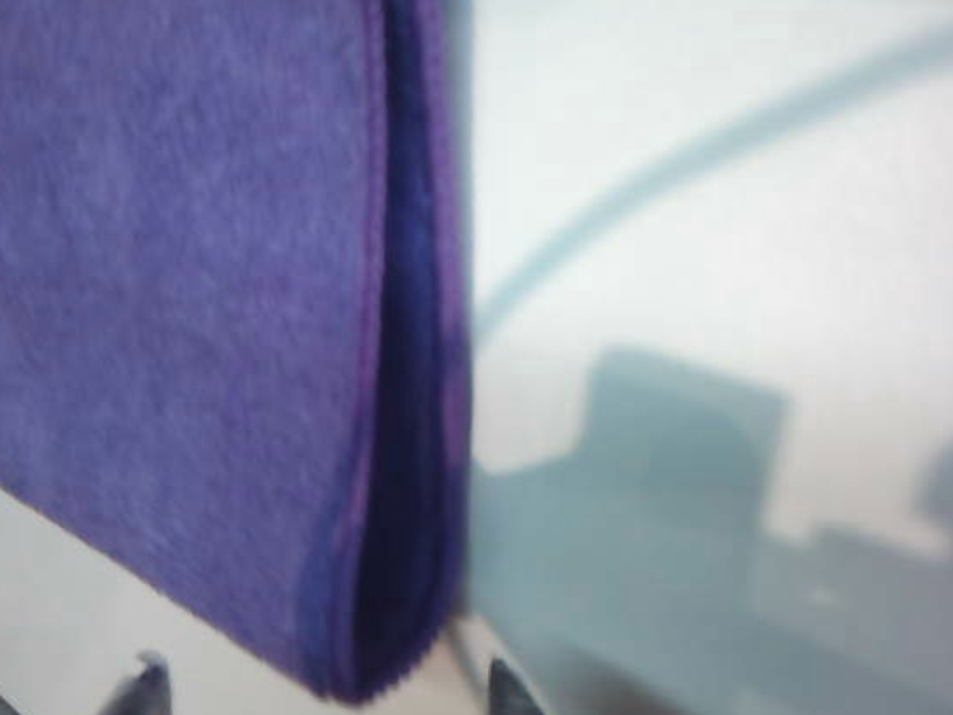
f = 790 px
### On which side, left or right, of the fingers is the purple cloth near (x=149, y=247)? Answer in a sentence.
Aligning the TCP with the purple cloth requires a shift to the left.

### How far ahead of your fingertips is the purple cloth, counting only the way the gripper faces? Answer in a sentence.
The forward distance from the fingertips along the gripper's pointing direction to the purple cloth is 3.0in.

